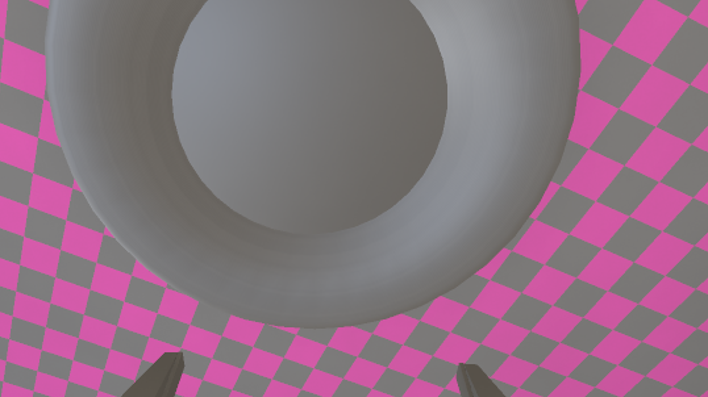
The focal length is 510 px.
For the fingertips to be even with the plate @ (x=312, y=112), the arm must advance 9 cm.
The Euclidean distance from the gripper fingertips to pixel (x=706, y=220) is 18 cm.
